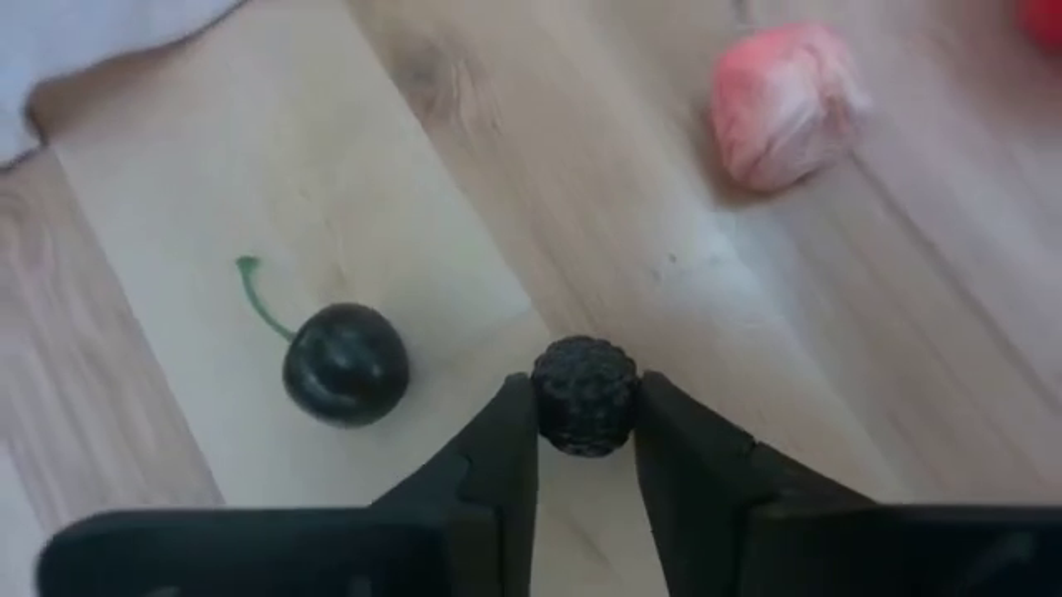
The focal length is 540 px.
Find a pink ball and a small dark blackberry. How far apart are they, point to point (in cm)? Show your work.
Pink ball: pixel (790, 100), depth ≈ 9.6 cm
Small dark blackberry: pixel (584, 375), depth ≈ 10.1 cm
Difference across the image ≈ 6.2 cm
Depth difference = 10.1 - 9.6 = 0.5 cm
Total distance = √(difference across the image² + depth difference²) = √(6.2² + 0.5²) = 6.2 cm
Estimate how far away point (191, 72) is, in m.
0.139
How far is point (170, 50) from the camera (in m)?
0.140
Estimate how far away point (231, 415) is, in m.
0.128
